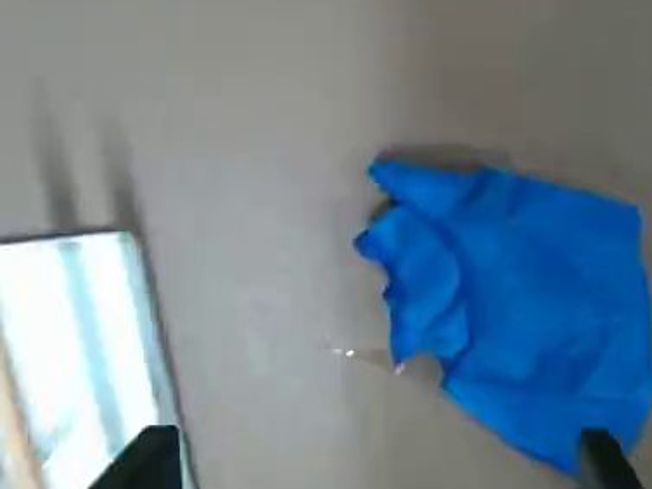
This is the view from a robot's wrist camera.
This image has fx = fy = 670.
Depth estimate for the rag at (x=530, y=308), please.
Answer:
34.1 cm
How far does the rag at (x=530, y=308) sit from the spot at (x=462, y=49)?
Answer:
14.1 cm
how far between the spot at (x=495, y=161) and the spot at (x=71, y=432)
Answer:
29.5 cm
